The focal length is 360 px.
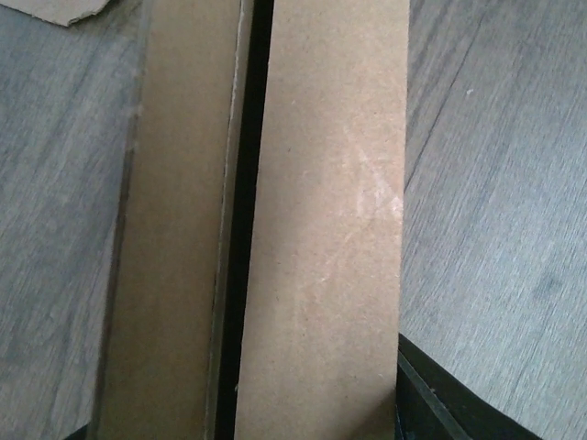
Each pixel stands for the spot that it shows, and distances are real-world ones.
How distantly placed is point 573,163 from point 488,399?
0.446 ft

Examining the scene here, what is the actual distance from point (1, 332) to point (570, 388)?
347mm

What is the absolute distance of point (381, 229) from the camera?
7.0 centimetres

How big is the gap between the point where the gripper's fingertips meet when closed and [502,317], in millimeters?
150

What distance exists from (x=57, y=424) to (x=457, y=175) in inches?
11.50

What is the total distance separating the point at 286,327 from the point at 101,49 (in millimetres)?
255

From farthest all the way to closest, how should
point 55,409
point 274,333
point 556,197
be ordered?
point 55,409
point 556,197
point 274,333

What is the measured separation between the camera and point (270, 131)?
0.233 feet

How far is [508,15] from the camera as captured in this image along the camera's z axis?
202 mm

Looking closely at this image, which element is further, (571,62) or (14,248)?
(14,248)

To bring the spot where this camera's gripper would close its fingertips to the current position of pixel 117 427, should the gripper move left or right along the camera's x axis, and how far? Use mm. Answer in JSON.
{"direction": "left", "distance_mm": 24}

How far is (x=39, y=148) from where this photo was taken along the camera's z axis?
242 mm

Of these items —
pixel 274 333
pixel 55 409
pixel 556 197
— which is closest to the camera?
pixel 274 333

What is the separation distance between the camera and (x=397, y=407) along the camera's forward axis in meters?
0.07

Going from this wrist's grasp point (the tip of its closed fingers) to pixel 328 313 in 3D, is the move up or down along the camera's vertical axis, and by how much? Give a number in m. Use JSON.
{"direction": "up", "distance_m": 0.018}

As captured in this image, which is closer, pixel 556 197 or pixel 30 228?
pixel 556 197

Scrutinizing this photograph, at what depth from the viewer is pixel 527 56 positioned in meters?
0.20

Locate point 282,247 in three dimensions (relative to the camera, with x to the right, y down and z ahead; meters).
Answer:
(-0.003, 0.005, 0.069)

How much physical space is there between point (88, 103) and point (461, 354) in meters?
0.28

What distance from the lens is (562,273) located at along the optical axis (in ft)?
0.62

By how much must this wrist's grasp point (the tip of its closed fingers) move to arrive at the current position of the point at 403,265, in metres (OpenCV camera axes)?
(0.059, -0.011, 0.108)

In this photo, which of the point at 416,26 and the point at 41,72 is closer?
the point at 416,26

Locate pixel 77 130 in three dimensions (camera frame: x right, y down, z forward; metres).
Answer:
(-0.147, -0.062, 0.238)

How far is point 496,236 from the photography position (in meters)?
0.20

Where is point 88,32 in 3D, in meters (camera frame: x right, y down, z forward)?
(-0.142, -0.129, 0.241)

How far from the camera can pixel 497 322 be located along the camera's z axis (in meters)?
0.19
